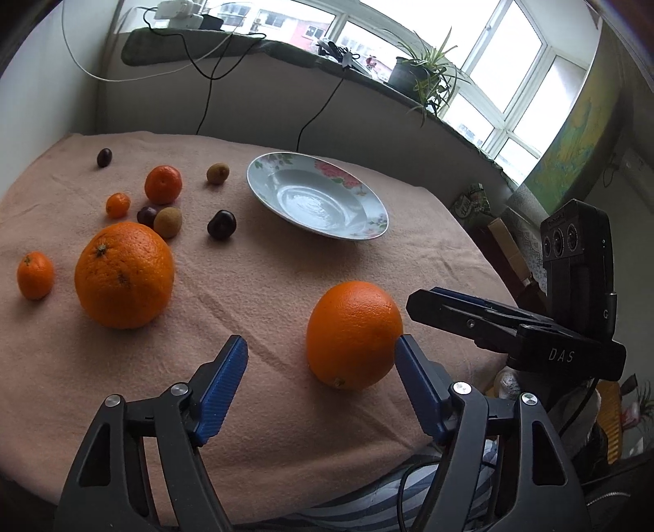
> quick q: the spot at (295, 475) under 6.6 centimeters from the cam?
No.
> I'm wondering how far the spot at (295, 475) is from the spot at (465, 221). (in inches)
39 inches.
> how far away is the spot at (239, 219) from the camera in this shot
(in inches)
10 inches.
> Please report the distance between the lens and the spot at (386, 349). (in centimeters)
14 centimeters.
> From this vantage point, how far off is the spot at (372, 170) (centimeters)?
50 centimeters.
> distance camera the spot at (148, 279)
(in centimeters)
12 centimeters.
